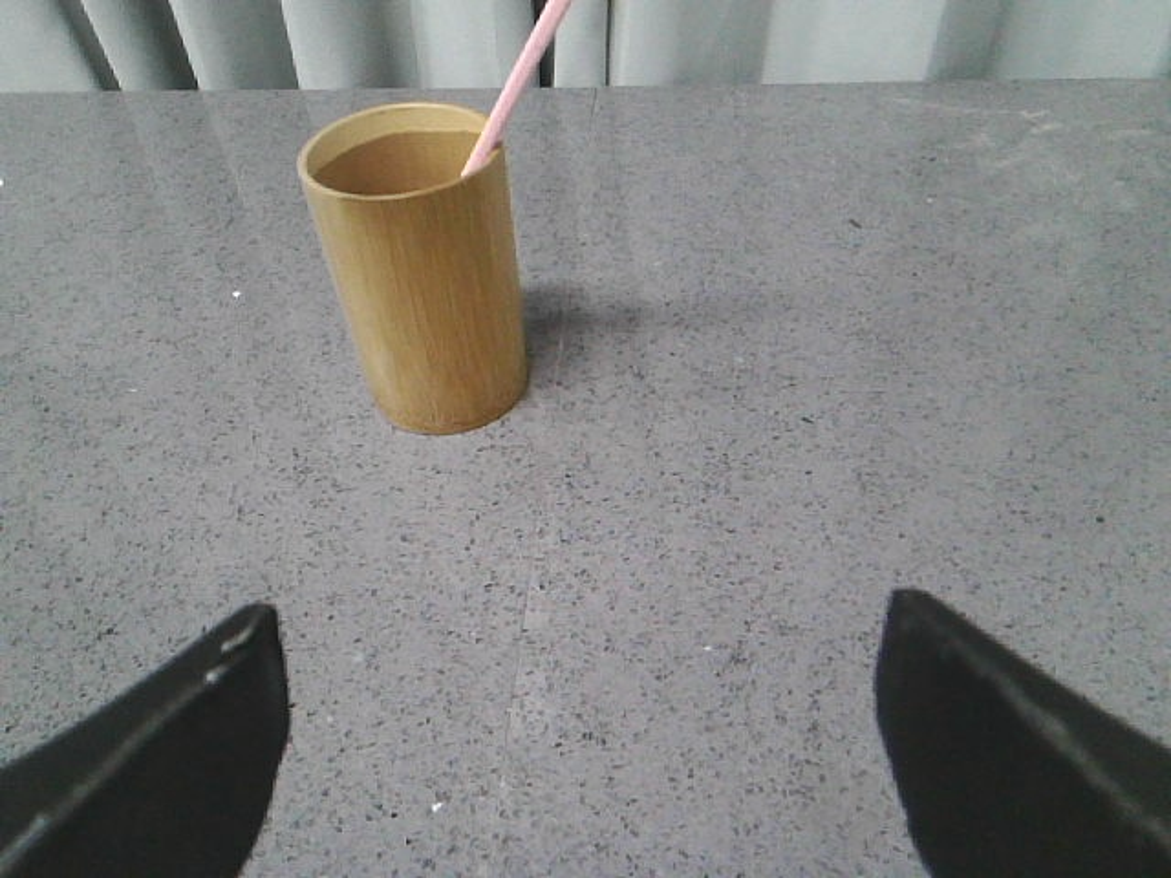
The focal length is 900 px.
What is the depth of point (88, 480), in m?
0.42
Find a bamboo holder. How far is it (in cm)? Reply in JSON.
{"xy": [416, 238], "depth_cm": 34.9}
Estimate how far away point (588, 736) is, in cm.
31.9
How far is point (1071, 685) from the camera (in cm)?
32.5
